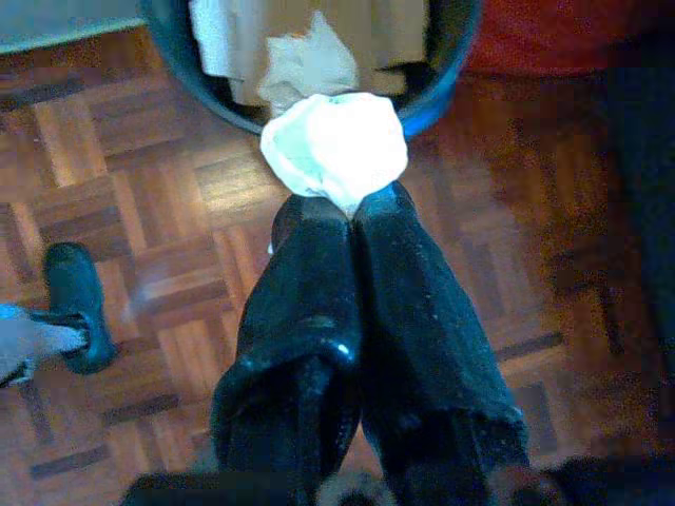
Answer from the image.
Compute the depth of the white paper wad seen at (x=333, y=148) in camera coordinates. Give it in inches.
3

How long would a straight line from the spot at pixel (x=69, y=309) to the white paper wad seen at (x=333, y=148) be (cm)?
68

